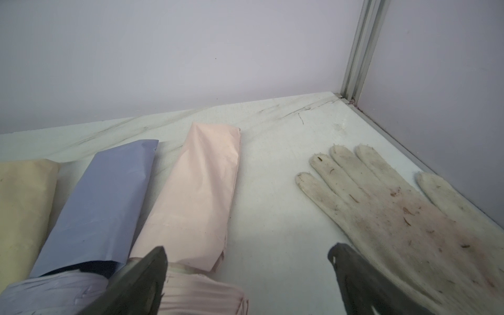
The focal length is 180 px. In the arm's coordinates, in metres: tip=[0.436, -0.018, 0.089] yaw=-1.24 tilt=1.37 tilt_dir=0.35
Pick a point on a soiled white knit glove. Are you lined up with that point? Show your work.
Soiled white knit glove: pixel (395, 217)
Where the gripper would land, going straight down: (254, 301)
Error right in the picture ≈ 0.143 m
Error up in the picture ≈ 0.061 m
Picture right, in the arm's axes = (cos(yaw), sin(yaw)) = (cos(-1.24), sin(-1.24)) = (0.325, -0.946)
Picture up, in the arm's axes = (-sin(yaw), cos(yaw)) = (0.946, 0.325)
Move = error right · picture right + error up · picture up = 0.143 · (0.325, -0.946) + 0.061 · (0.946, 0.325) = (0.104, -0.115) m
New position = tip + move = (0.436, -0.018) + (0.104, -0.115) = (0.540, -0.133) m
Distance to move = √(0.104² + (-0.115)²) = 0.155 m
Lined up (within 0.02 m)? 0.155 ≥ 0.02, so no
